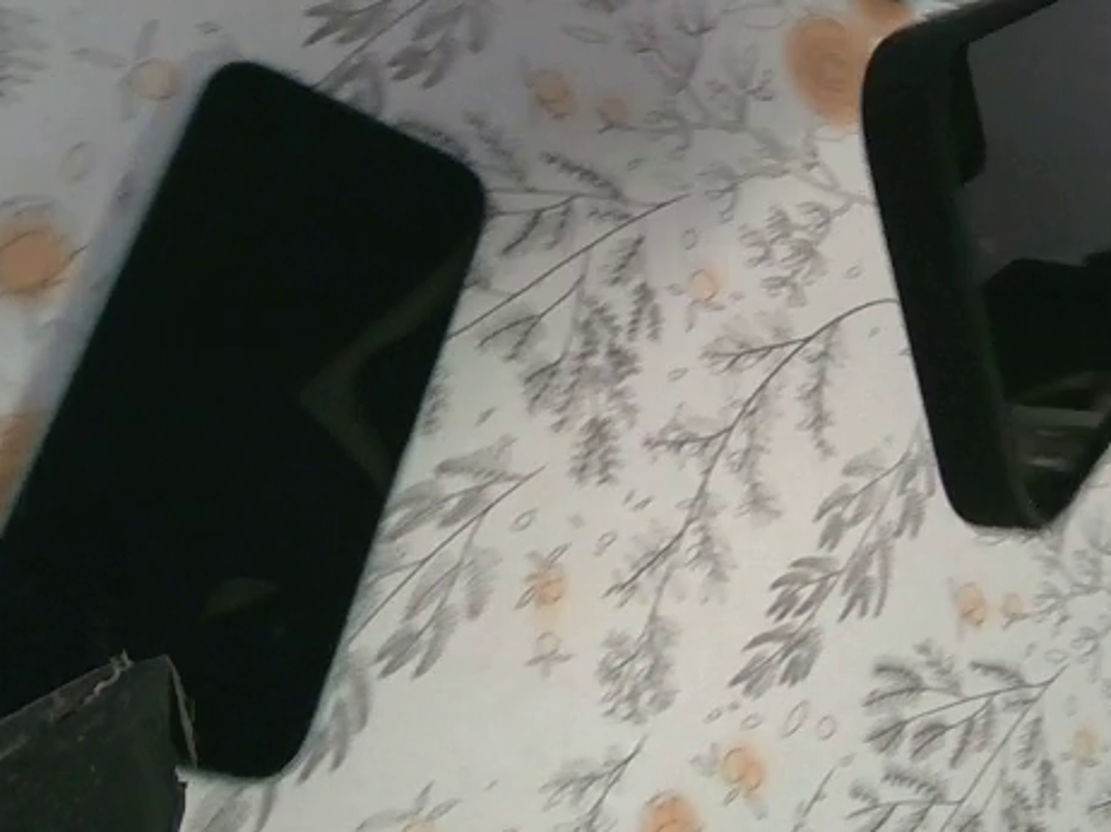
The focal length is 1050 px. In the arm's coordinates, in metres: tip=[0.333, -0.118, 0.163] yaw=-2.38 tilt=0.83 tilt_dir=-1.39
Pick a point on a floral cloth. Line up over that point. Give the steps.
Floral cloth: at (727, 696)
Spot straight below the gripper: (316, 650)
Offset right in the picture ≈ 0.110 m
Offset up in the picture ≈ -0.016 m
Picture right, in the arm's axes = (cos(yaw), sin(yaw)) = (cos(-2.38), sin(-2.38)) = (-0.724, -0.690)
Picture up, in the arm's axes = (-sin(yaw), cos(yaw)) = (0.690, -0.724)
Move = offset right × picture right + offset up × picture up = 0.110 × (-0.724, -0.690) + (-0.016) × (0.690, -0.724) = (-0.091, -0.064) m
Target = tip + move = (0.333, -0.118) + (-0.091, -0.064) = (0.242, -0.182) m
Distance to move = √((-0.091)² + (-0.064)²) = 0.111 m
Lined up to begin with (within 0.02 m)? 0.111 ≥ 0.02, so no
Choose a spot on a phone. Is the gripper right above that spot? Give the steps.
Phone: at (183, 544)
Spot straight below the gripper: (316, 650)
Offset right in the picture ≈ -0.028 m
Offset up in the picture ≈ 0.021 m
Picture right, in the arm's axes = (cos(yaw), sin(yaw)) = (cos(-2.38), sin(-2.38)) = (-0.724, -0.690)
Picture up, in the arm's axes = (-sin(yaw), cos(yaw)) = (0.690, -0.724)
Move = offset right × picture right + offset up × picture up = -0.028 × (-0.724, -0.690) + 0.021 × (0.690, -0.724) = (0.035, 0.004) m
Target = tip + move = (0.333, -0.118) + (0.035, 0.004) = (0.368, -0.114) m
Distance to move = √(0.035² + 0.004²) = 0.035 m
Lined up (within 0.02 m)? 0.035 ≥ 0.02, so no
